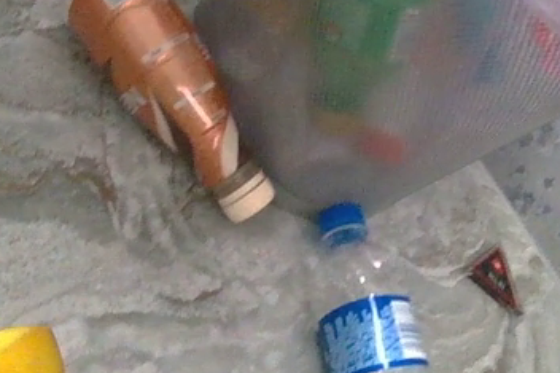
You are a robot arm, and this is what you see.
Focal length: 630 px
Roughly how long would you say the blue label seen at column 366, row 337 is? (in cm) Number only. 5.6
What's the minimum gripper opening that fits around the blue label seen at column 366, row 337? (in cm) Number only. 3.9
